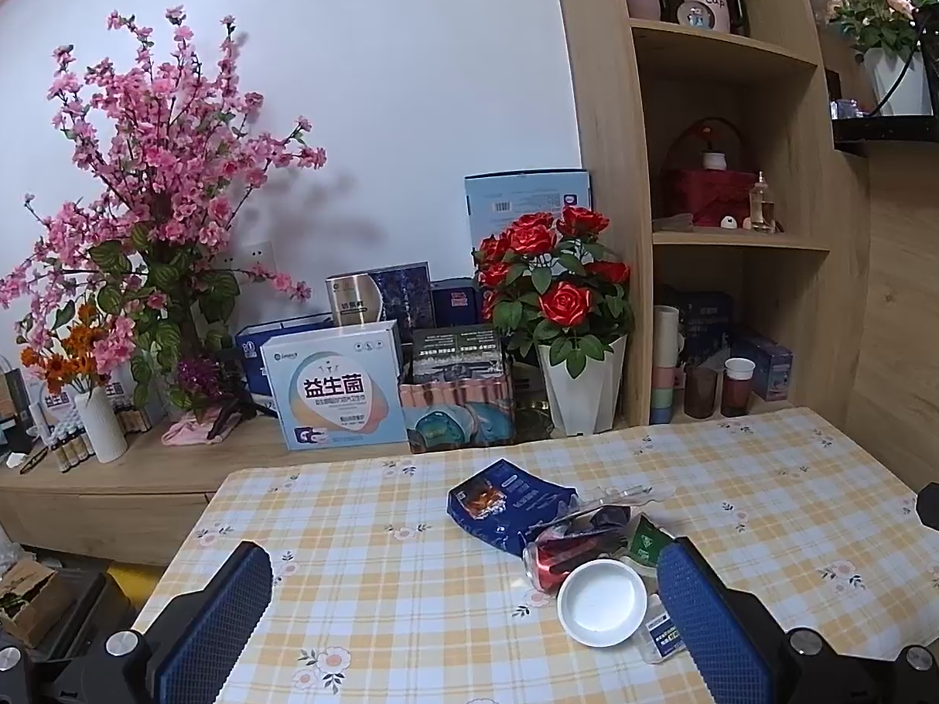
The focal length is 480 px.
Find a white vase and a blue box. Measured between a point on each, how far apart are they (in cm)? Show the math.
White vase: at (581, 403), depth ≈ 85.5 cm
Blue box: at (332, 378), depth ≈ 90.6 cm
Offset across the image ≈ 47.4 cm
Depth offset = 90.6 - 85.5 = 5.1 cm
Straight-line distance = √(offset across the image² + depth offset²) = √(47.4² + 5.1²) = 47.7 cm
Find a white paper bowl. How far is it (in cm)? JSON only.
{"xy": [602, 599], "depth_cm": 43.8}
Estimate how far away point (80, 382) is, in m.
0.95
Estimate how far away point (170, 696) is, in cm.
6.1
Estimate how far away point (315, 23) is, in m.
0.83
